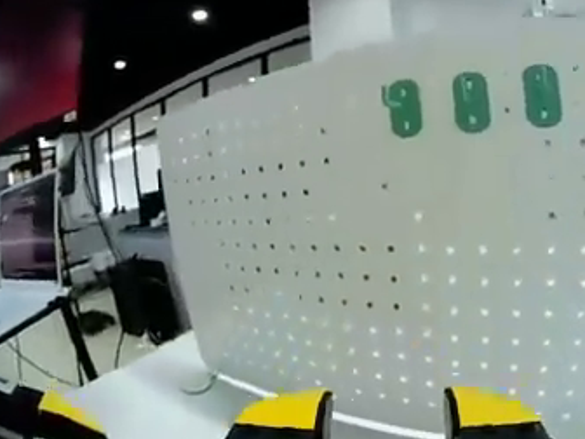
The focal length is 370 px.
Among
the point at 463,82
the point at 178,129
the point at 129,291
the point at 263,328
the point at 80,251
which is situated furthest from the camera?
the point at 80,251

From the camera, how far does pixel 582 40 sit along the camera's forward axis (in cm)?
16.7

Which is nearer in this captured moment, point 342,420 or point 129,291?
point 342,420

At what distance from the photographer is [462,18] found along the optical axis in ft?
7.274

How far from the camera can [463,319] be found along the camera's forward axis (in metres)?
0.262

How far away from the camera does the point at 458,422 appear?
3.05 inches

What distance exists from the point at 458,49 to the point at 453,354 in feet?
0.804

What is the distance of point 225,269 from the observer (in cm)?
43.0

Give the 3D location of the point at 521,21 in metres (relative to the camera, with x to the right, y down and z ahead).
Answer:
(0.150, -0.141, 0.192)

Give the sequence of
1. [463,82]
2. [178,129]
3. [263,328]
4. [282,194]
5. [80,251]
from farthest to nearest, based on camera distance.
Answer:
1. [80,251]
2. [178,129]
3. [263,328]
4. [282,194]
5. [463,82]

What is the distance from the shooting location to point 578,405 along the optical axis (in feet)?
0.682

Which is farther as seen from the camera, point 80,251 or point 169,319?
point 80,251

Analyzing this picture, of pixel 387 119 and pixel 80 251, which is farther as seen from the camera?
pixel 80 251

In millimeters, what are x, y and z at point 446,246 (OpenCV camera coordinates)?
(116, 21, 260)

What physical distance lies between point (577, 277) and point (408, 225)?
13.7 centimetres

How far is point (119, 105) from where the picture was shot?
5.716 metres

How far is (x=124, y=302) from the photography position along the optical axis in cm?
252.1

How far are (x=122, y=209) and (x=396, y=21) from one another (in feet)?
17.428

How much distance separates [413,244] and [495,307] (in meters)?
0.082

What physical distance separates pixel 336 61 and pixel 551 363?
0.306 meters

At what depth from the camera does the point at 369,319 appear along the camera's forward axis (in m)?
0.318

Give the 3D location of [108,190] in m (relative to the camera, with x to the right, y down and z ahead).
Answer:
(-3.451, -0.505, 6.217)

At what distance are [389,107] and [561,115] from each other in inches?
5.11
